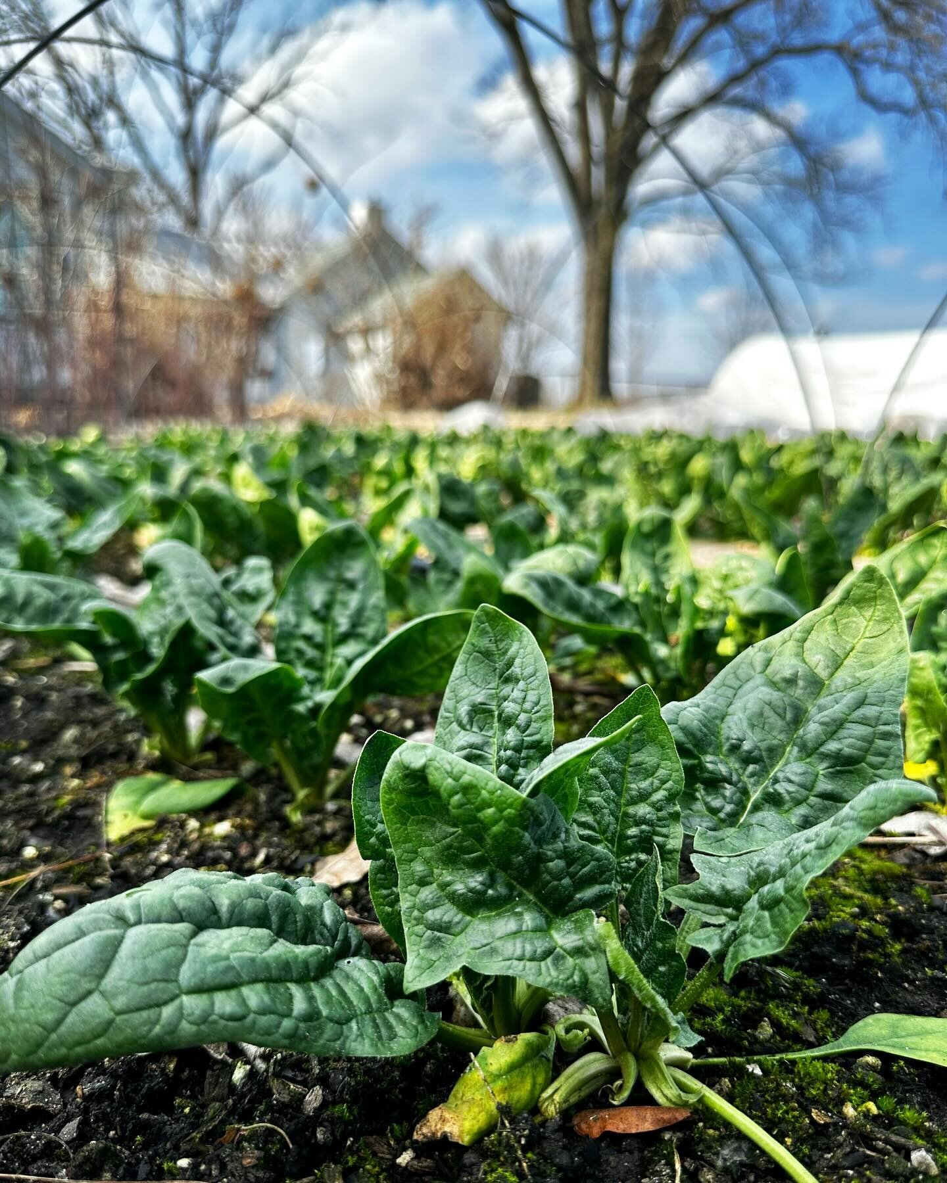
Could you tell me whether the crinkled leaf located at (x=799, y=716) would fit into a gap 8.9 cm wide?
yes
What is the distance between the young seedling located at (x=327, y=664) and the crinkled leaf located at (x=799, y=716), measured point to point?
19.0 cm
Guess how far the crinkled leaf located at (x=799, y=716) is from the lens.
46.8 cm
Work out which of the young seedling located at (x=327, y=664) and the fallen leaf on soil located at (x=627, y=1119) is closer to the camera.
the fallen leaf on soil
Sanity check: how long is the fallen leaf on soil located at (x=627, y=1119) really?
4.2 cm
